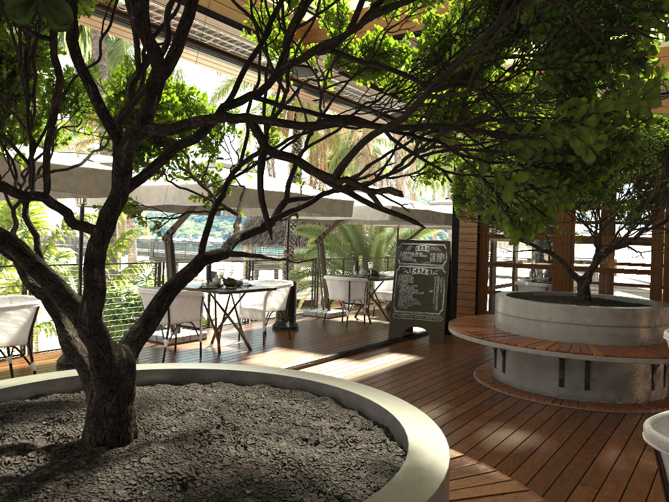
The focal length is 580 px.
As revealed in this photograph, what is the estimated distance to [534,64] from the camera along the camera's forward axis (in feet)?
4.86

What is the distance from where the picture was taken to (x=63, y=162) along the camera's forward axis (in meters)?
4.25

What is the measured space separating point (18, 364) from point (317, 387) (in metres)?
4.95

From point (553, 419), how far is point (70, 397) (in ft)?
12.5

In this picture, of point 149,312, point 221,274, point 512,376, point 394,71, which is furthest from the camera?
point 221,274

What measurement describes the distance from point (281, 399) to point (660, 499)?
244 cm

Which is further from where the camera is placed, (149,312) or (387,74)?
(387,74)

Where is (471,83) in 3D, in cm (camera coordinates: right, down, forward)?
(14, -16, 60)

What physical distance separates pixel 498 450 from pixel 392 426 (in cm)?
244

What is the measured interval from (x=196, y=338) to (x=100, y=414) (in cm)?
620

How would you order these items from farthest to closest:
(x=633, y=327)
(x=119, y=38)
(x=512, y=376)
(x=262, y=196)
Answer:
1. (x=119, y=38)
2. (x=512, y=376)
3. (x=633, y=327)
4. (x=262, y=196)

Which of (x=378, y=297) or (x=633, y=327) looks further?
(x=378, y=297)

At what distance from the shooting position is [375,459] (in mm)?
1533

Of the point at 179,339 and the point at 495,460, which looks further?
the point at 179,339

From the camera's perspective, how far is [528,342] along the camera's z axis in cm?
507

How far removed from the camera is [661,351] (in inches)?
189

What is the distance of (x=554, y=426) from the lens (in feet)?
14.5

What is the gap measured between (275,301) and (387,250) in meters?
9.34

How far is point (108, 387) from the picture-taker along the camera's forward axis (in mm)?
1465

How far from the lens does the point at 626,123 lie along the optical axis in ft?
4.16

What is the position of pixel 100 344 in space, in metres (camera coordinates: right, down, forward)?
(-0.57, 0.26, 1.42)

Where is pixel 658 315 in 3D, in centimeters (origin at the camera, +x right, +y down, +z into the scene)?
(289, 67, 517)

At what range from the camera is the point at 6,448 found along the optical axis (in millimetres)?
1444
